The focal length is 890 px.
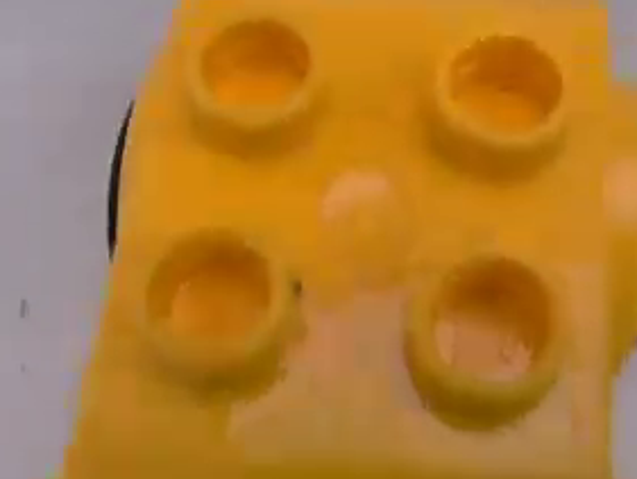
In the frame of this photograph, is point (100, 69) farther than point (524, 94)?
Yes

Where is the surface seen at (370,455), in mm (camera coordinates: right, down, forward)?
(4, 15, 60)

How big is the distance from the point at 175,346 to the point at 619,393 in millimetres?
72

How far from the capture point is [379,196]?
0.219 feet

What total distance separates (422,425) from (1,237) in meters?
0.08

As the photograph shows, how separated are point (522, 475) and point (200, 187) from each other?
0.103 feet

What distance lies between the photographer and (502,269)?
0.204 feet

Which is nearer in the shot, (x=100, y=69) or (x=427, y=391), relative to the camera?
(x=427, y=391)

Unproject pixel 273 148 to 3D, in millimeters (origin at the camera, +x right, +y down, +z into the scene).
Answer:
(-3, -7, 69)

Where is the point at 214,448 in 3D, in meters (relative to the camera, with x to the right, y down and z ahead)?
(-0.007, 0.014, 0.061)

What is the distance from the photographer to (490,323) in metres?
0.06

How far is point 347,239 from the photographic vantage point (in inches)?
2.58

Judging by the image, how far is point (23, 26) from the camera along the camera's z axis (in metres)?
0.14

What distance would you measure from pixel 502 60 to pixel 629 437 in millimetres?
60

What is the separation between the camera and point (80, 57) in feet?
0.46

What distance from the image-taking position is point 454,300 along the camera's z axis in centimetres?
6.3

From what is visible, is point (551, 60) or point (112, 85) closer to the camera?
point (551, 60)

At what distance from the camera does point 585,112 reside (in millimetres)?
70

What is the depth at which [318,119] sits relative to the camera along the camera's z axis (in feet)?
0.23

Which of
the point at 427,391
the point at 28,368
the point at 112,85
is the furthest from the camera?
the point at 112,85

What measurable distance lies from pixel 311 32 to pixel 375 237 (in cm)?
1.8

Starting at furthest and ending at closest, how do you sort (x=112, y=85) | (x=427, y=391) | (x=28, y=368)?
(x=112, y=85), (x=28, y=368), (x=427, y=391)

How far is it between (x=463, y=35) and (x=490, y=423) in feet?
0.10
